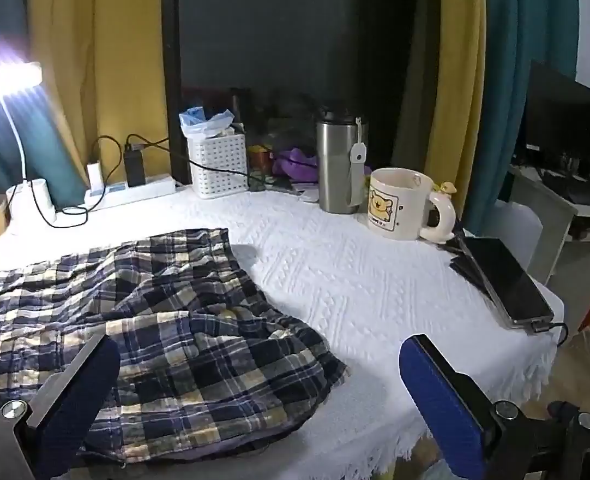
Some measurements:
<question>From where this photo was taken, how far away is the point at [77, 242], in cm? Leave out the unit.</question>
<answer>45.7</answer>
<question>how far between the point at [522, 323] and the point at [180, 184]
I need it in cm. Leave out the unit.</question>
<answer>65.6</answer>
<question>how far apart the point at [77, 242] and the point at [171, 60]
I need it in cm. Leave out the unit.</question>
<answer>38.2</answer>
